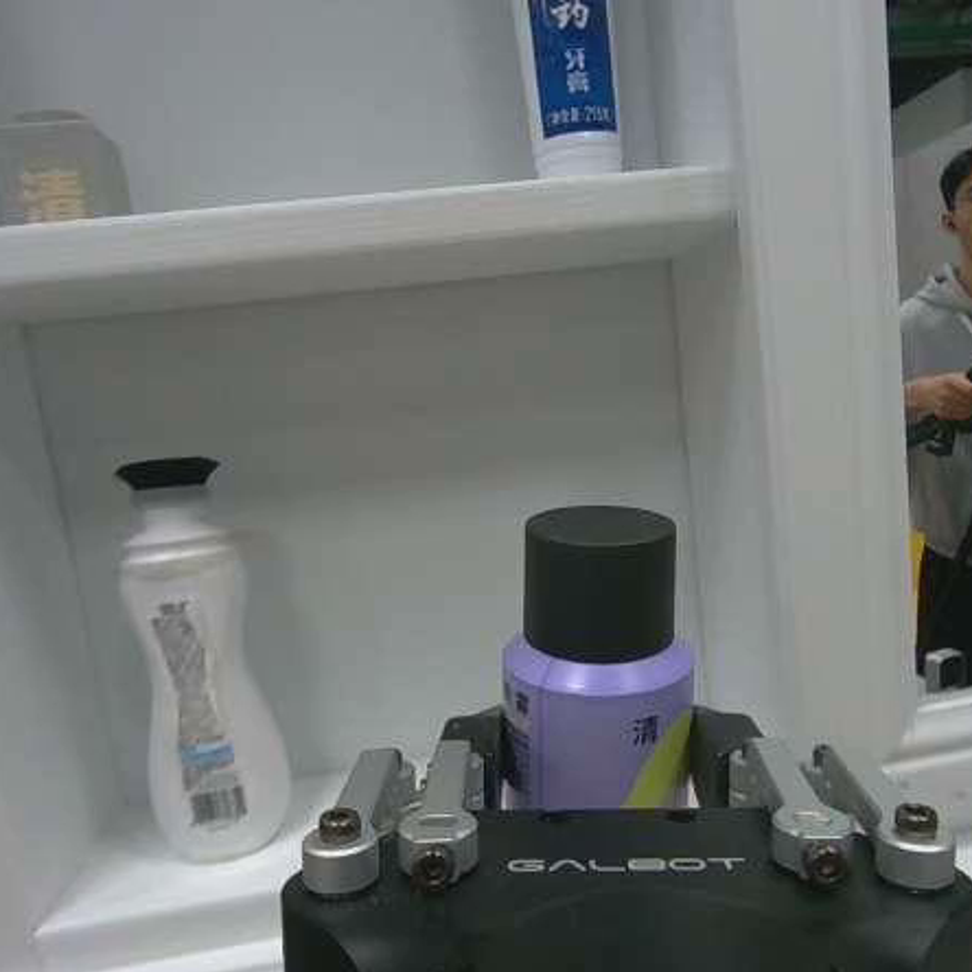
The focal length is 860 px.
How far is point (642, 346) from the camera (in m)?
0.374
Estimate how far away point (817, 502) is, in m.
0.271
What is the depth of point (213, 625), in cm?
30.1
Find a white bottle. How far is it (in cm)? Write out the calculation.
Location: (222, 776)
Edge pixels: (174, 461), (230, 856)
Apparent size = √((230 − 174)² + (856 − 461)²) = 399 px
Physical size ≈ 14.1 cm
Distance = focal length × physical size ÷ apparent size = 860 × 14.1 ÷ 399 = 30.4 cm
